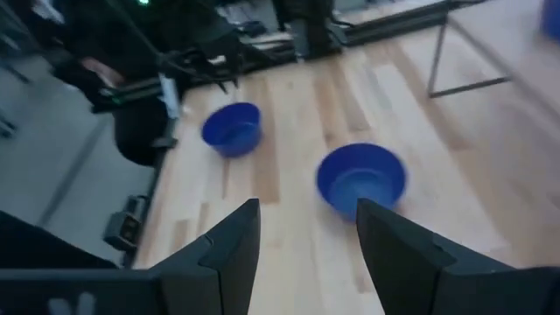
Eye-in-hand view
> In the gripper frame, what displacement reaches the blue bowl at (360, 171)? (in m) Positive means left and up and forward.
(-0.108, -0.111, 0.295)
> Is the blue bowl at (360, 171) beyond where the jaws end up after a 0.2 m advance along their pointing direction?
yes
